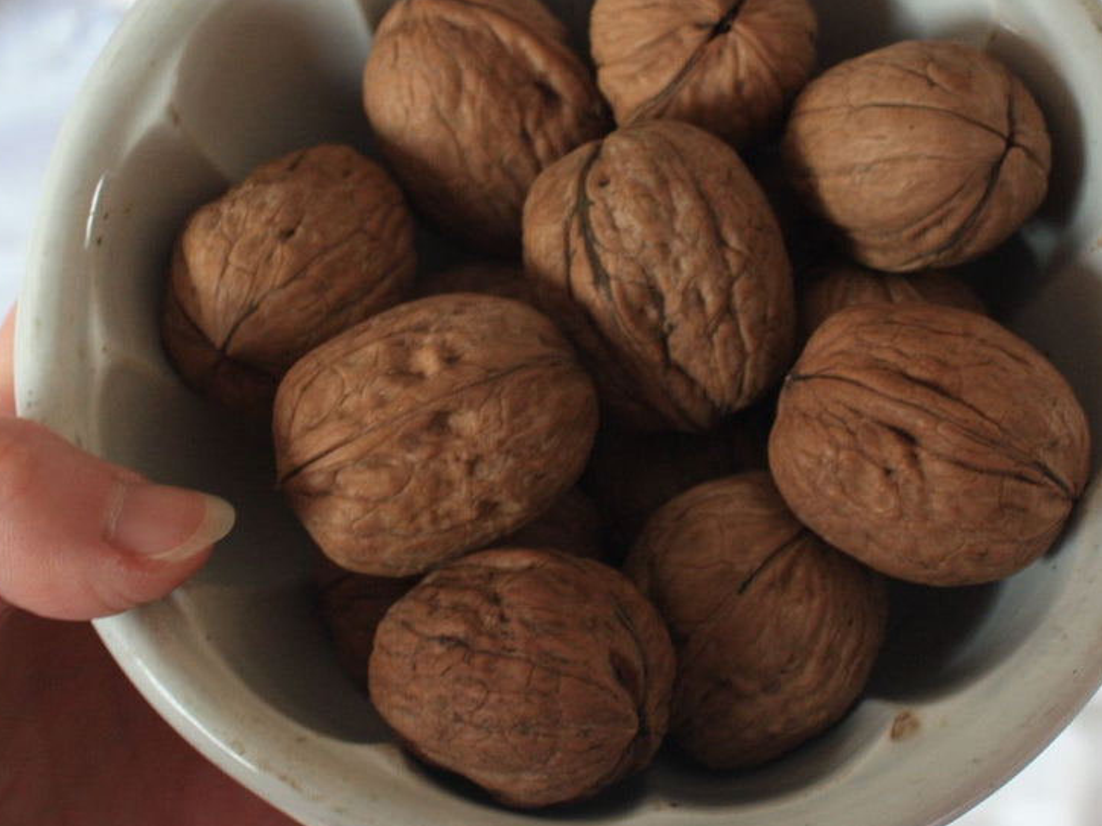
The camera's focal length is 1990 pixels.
To grasp the brown walnut at <431, 431>, what opening width is needed?
A. 1.5 centimetres
B. 3.1 centimetres
Answer: B
Depth estimate for the brown walnut at <431, 431>, please.
A. 24.7 centimetres
B. 45.7 centimetres
Answer: A
